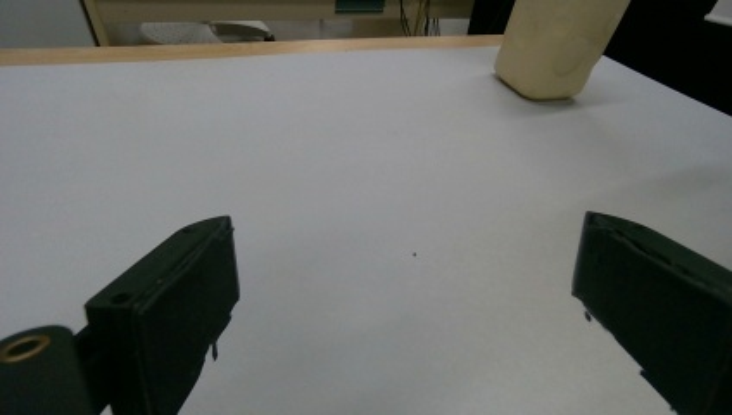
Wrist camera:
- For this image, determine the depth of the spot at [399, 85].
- 39.2cm.
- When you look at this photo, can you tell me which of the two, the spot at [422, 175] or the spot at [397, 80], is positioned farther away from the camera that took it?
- The spot at [397, 80].
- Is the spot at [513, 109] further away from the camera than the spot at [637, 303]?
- Yes.
